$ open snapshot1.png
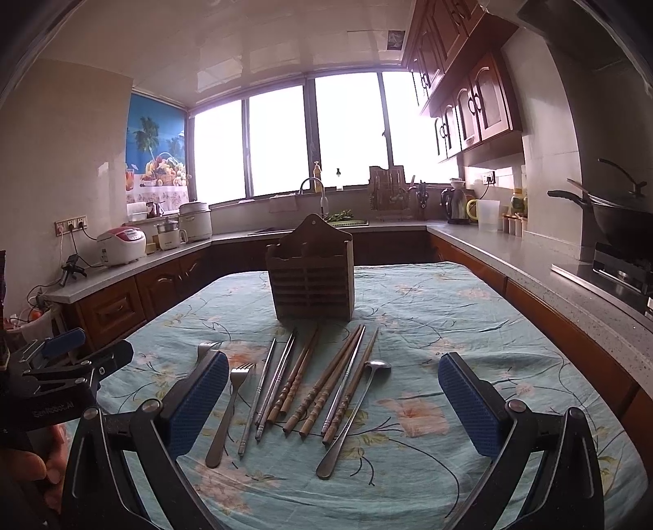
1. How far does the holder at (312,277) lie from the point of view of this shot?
16.9 inches
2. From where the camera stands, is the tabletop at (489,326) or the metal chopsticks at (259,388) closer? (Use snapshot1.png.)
the metal chopsticks
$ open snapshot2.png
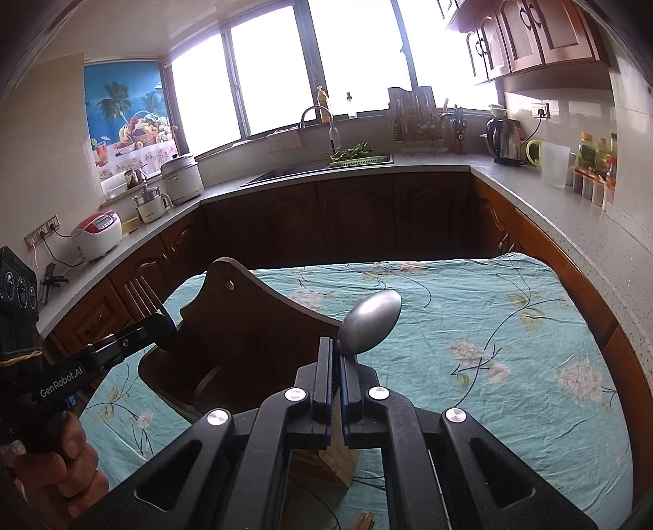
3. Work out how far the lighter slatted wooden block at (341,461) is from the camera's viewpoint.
5.4 inches
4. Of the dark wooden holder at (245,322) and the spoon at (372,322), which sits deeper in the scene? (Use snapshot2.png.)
the dark wooden holder
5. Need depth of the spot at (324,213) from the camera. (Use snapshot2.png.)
46.3 inches
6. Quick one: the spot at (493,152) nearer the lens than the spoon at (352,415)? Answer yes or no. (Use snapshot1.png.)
no
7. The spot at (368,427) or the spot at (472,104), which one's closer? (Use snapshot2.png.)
the spot at (368,427)
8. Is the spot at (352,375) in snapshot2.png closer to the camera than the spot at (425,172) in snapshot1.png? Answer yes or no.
yes
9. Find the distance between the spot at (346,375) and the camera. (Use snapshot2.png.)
3.6 inches
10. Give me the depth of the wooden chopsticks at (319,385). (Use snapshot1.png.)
10.7 inches
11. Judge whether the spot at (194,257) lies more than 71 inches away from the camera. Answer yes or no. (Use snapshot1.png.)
no
